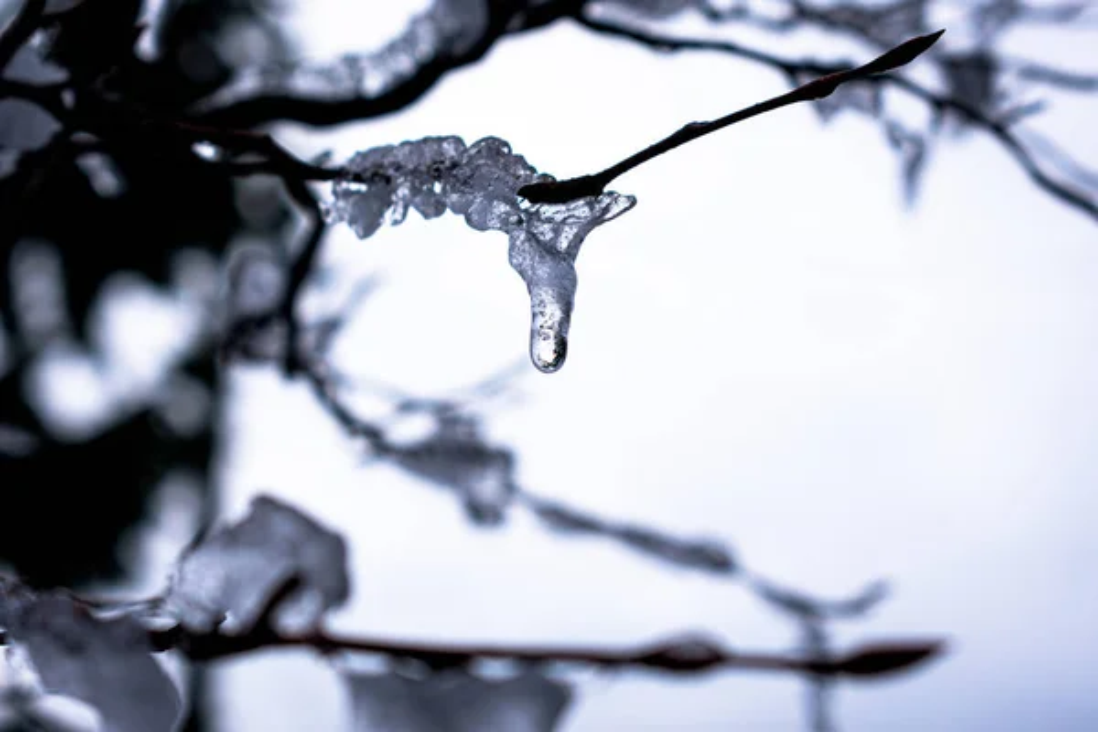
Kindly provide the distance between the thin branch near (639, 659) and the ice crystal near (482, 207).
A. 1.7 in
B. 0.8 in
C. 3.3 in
C
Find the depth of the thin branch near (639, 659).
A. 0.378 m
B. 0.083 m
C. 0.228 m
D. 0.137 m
C
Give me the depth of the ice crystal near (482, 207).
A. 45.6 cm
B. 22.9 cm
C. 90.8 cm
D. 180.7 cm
B
